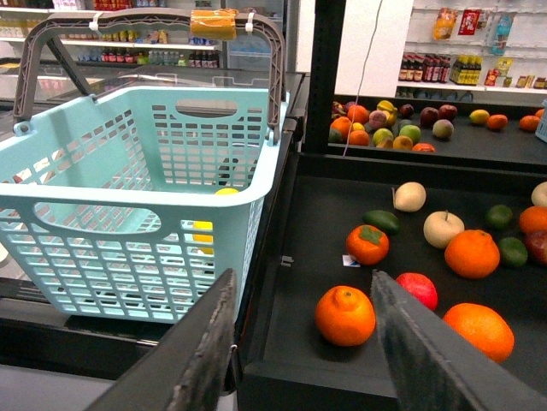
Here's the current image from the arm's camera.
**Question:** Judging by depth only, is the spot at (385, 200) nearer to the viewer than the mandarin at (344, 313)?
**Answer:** no

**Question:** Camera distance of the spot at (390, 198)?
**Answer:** 93.6 centimetres

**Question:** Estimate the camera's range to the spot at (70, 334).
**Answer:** 36.2 centimetres

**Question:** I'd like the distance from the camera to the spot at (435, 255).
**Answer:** 74.0 centimetres

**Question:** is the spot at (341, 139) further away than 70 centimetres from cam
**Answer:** yes

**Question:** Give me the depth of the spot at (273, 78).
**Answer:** 32.4 centimetres

